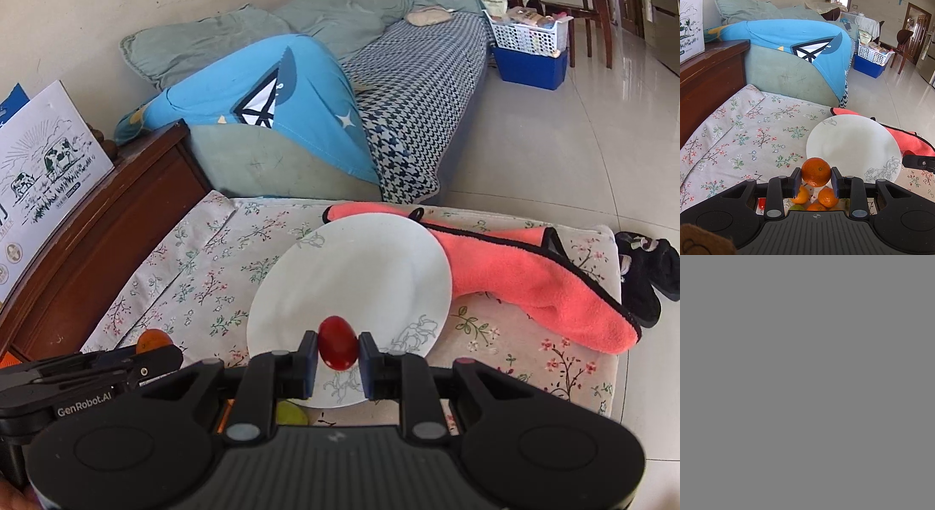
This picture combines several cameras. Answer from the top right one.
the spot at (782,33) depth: 0.335 m
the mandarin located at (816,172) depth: 0.135 m
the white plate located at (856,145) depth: 0.312 m
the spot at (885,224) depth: 0.045 m
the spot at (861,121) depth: 0.347 m
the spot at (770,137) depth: 0.321 m
